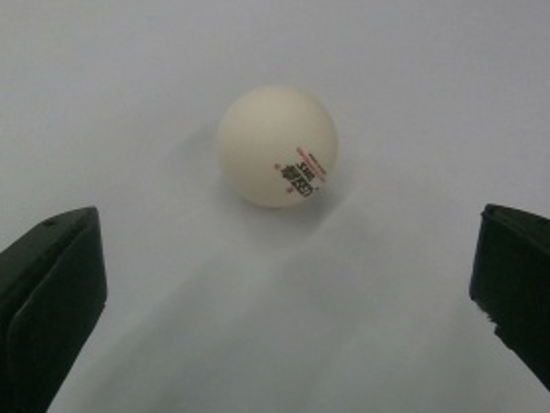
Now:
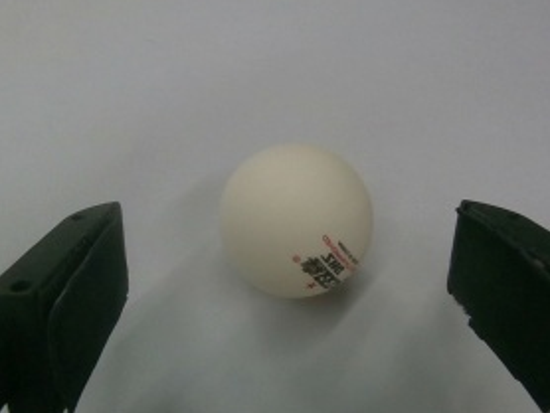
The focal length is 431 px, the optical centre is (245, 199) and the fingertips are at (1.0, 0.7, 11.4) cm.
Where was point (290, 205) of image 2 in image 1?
[271, 127]
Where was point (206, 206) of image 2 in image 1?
[203, 147]
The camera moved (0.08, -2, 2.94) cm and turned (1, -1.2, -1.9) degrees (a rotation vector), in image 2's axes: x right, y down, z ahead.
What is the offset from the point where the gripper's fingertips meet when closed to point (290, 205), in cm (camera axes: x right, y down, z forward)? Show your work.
Same point in image 1: (271, 127)
Lens distortion: small
Without the rotation = (271, 127) rotated by (-1, 1.2, 1.9) degrees = (282, 136)
Shift in y = 136 - 205 = -69 px
Pixels from centre = 136 - 199 = -63 px
Depth = (focal length · move down - pixels from centre · move ahead) / shift = (431 · (-2) - (-63) · 2.94) / (-69) = (-862 - (-185.22)) / (-69) = -676.78 / (-69) = 9.8 cm
Right of the camera = (x - centre x) · depth / focal length = (290 - 245) · 9.8 / 431 = 1.0 cm
Down from the camera = (y - centre y) · depth / focal length = (205 - 199) · 9.8 / 431 = 0.1 cm
Offset = (right, down, depth) - fingertips = (1.0, 0.1, 9.8) - (1.0, 0.7, 11.4) = (0.0, -0.6, -1.6) cm
Is that point where the fingertips would close? maybe
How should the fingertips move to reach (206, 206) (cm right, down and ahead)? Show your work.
Same point in image 1: (203, 147)
Lens distortion: small
Without the rotation = (203, 147) rotated by (-1, 1.2, 1.9) degrees = (214, 153)
Shift in y = 153 - 206 = -53 px
Pixels from centre = 153 - 199 = -46 px
Depth = (focal length · move down - pixels from centre · move ahead) / shift = (431 · (-2) - (-46) · 2.94) / (-53) = (-862 - (-135.24)) / (-53) = -726.76 / (-53) = 13.7 cm
Right of the camera = (x - centre x) · depth / focal length = (206 - 245) · 13.7 / 431 = -1.2 cm
Down from the camera = (y - centre y) · depth / focal length = (206 - 199) · 13.7 / 431 = 0.2 cm
Offset = (right, down, depth) - fingertips = (-1.2, 0.2, 13.7) - (1.0, 0.7, 11.4) = (-2.2, -0.5, 2.3) cm
Is that point where the fingertips would close? no
